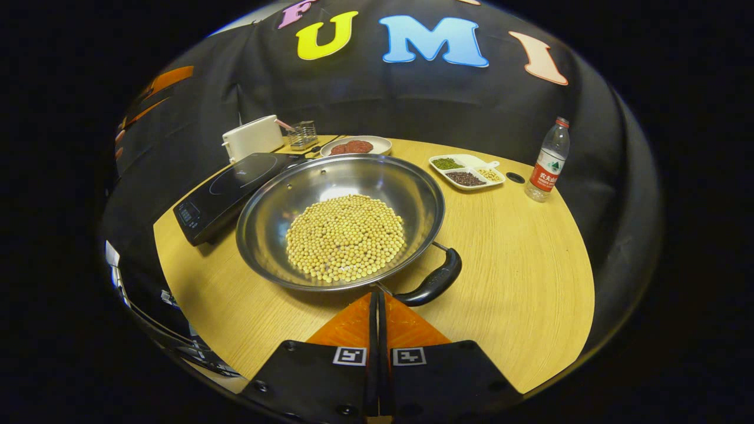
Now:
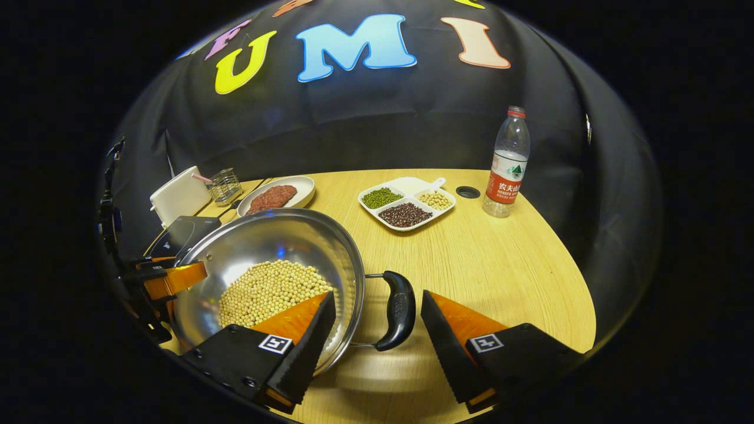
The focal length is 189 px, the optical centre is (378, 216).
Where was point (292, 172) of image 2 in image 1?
[366, 133]
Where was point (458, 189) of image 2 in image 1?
[508, 174]
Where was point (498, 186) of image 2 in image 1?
[539, 175]
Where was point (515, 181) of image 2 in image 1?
[553, 174]
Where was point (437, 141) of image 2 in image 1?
[497, 132]
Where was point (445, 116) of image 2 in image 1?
[506, 113]
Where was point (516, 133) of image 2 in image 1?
[559, 138]
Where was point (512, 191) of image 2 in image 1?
[550, 181]
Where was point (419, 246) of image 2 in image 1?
[473, 203]
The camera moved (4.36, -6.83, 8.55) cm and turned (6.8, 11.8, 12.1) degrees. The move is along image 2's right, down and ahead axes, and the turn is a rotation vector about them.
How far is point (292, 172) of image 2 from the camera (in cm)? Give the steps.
Same point in image 1: (366, 133)
Lens distortion: too large to triangulate
Estimated depth: about 60.6 cm
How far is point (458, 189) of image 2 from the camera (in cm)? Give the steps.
Same point in image 1: (508, 174)
Lens distortion: too large to triangulate
Estimated depth: about 41.3 cm
